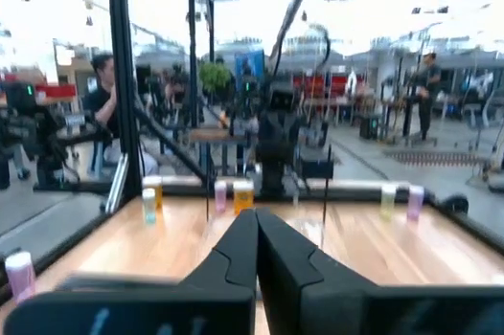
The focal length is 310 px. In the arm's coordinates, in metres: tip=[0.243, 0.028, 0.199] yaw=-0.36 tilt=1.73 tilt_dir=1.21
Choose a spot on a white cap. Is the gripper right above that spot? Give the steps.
White cap: at (17, 261)
Going straight down, the gripper lands: below the picture
Offset right in the picture ≈ -0.278 m
Offset up in the picture ≈ 0.254 m
Picture right, in the arm's axes = (cos(yaw), sin(yaw)) = (cos(-0.36), sin(-0.36)) = (0.936, -0.352)
Picture up, in the arm's axes = (-sin(yaw), cos(yaw)) = (0.352, 0.936)
Move = offset right · picture right + offset up · picture up = -0.278 · (0.936, -0.352) + 0.254 · (0.352, 0.936) = (-0.171, 0.336) m
Target = tip + move = (0.243, 0.028) + (-0.171, 0.336) = (0.072, 0.364) m
Length of the move = √((-0.171)² + 0.336²) = 0.377 m
Lined up (within 0.02 m)? 0.377 ≥ 0.02, so no
